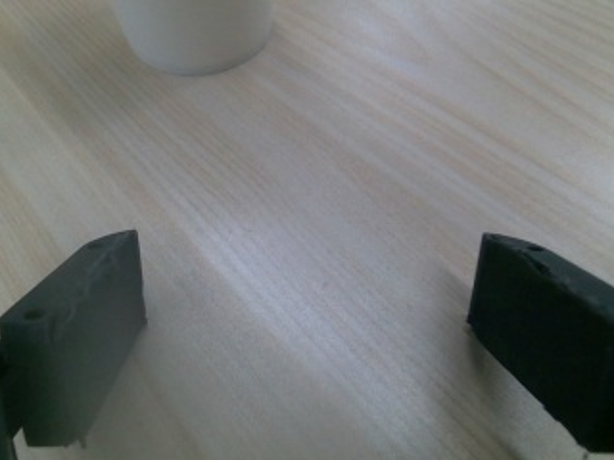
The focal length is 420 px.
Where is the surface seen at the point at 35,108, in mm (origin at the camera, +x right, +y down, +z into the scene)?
(-93, -42, 135)

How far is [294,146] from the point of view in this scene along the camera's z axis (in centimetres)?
13.6

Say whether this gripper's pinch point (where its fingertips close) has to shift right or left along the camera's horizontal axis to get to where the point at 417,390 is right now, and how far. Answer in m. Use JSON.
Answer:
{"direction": "right", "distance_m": 0.028}

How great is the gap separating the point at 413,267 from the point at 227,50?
9.8 centimetres

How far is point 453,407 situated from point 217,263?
0.07 metres

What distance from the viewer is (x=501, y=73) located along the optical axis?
16.0 cm

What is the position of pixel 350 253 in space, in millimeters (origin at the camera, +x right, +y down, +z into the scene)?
(12, 7, 119)

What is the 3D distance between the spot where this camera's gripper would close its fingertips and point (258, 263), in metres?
0.01

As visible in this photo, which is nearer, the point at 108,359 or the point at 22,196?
the point at 108,359

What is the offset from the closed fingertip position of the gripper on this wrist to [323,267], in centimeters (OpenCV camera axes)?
(0.6, 0.4, 0.4)

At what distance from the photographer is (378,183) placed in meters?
0.13

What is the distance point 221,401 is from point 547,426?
0.08 m

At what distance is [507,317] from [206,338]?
68 millimetres

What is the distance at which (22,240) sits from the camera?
0.367ft

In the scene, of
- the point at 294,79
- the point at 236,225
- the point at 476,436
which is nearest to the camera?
the point at 476,436

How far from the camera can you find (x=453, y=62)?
0.16m

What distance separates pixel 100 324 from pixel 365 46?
13.9 centimetres

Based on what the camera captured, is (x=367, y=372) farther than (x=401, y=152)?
No

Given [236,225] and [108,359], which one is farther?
[236,225]

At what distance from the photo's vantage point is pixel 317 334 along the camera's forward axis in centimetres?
10.7

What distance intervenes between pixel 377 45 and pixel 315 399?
0.13 meters

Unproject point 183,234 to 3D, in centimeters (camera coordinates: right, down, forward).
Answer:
(-3.6, 0.1, 11.7)

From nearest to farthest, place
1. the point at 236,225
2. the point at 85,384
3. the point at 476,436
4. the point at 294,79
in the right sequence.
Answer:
the point at 85,384, the point at 476,436, the point at 236,225, the point at 294,79

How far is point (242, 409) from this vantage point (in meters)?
0.10

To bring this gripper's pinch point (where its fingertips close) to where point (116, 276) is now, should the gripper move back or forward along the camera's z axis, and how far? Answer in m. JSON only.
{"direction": "back", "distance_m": 0.037}

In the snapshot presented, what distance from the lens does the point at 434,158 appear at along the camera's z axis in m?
0.14

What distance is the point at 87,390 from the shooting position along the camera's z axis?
66 mm
